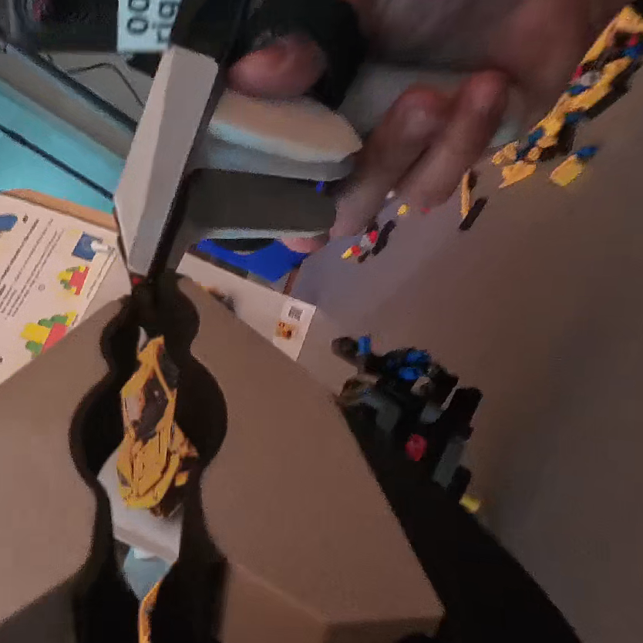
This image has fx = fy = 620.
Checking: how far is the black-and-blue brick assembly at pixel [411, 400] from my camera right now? Depth: 27.0 cm.
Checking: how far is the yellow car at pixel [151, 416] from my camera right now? Depth: 49.8 cm.
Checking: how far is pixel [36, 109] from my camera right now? Depth: 443.0 cm.
